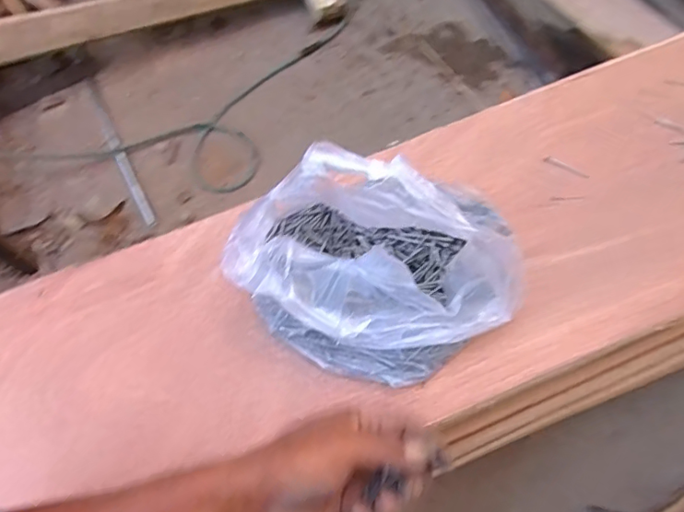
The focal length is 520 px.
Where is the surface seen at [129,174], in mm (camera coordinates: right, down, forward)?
(-711, -273, 1727)

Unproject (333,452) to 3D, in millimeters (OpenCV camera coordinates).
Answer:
(-6, 127, 334)

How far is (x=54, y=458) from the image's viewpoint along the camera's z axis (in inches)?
18.66

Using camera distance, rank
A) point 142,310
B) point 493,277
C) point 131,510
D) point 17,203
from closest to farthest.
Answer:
point 131,510, point 493,277, point 142,310, point 17,203

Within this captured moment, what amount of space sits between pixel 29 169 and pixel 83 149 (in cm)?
18.1

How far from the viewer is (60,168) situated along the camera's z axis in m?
1.776

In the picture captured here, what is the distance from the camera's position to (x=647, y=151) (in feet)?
1.862

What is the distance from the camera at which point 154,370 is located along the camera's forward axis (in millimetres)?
509

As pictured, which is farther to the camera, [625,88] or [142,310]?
[625,88]

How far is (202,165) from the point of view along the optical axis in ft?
5.664

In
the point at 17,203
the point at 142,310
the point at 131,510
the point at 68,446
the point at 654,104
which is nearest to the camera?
the point at 131,510

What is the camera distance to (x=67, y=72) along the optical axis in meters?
1.919

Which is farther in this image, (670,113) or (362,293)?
(670,113)

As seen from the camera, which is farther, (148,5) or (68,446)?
(148,5)

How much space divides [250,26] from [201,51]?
20.4 centimetres

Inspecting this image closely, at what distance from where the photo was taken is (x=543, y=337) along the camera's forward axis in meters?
0.490

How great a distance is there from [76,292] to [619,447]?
122.5 centimetres

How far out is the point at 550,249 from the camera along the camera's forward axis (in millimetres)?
528

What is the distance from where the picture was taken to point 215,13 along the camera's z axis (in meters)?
1.909

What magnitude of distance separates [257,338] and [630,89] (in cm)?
52.3

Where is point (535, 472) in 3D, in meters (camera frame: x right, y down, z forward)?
(0.473, 0.532, 1.265)

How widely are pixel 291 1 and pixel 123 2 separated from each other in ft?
1.970

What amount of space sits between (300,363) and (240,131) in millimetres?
1384
